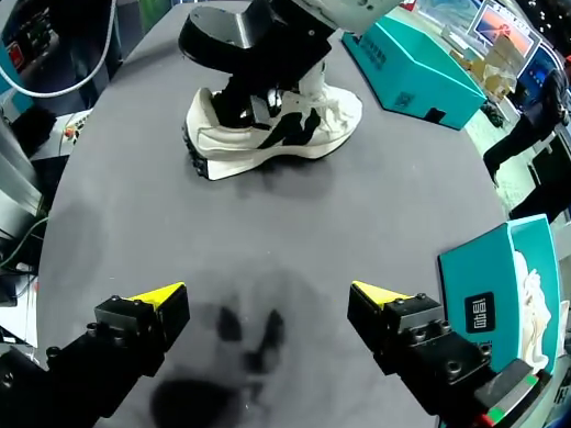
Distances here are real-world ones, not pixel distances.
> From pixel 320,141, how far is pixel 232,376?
31.2 cm
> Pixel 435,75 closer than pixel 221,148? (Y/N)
N
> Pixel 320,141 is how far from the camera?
29.8 cm
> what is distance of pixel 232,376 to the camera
21.1 cm
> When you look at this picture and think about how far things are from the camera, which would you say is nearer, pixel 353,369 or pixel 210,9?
pixel 210,9
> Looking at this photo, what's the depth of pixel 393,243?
31.6 cm
